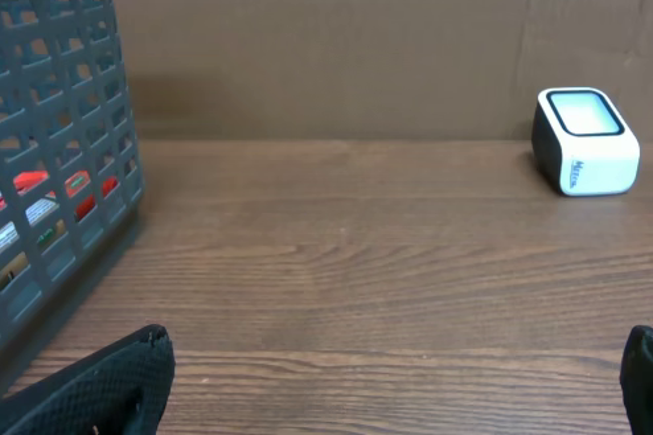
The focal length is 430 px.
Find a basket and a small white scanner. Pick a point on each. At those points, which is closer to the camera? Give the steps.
Basket: at (54, 184), depth ~ 29.8 cm
Small white scanner: at (587, 150), depth ~ 45.7 cm
Depths: 29.8 < 45.7
Closer: basket
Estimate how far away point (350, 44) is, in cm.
57.0
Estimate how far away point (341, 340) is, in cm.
30.9
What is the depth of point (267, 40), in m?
0.572
